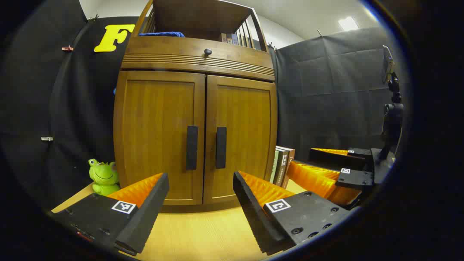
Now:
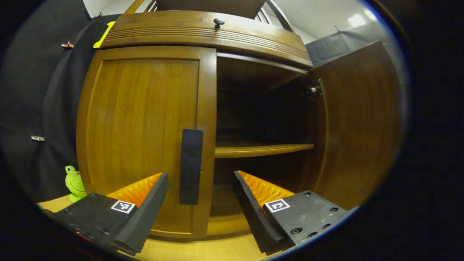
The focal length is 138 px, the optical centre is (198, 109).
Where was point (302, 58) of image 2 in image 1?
[269, 75]
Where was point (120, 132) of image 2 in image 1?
[148, 129]
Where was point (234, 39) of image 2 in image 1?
[218, 65]
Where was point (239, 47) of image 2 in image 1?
[221, 72]
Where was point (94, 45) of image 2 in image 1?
[95, 50]
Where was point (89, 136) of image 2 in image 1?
[124, 133]
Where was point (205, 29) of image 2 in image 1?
[198, 57]
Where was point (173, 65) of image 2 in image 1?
[178, 87]
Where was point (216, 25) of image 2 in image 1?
[206, 54]
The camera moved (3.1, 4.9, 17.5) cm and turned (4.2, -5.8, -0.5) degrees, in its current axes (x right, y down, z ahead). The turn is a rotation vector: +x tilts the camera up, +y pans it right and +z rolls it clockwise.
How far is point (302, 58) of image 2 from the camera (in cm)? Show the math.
In image 1: (269, 75)
Lens distortion: too large to triangulate
Depth ≈ 28.1 cm
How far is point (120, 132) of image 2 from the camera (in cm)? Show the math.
In image 1: (148, 129)
Lens distortion: too large to triangulate
Depth ≈ 22.0 cm
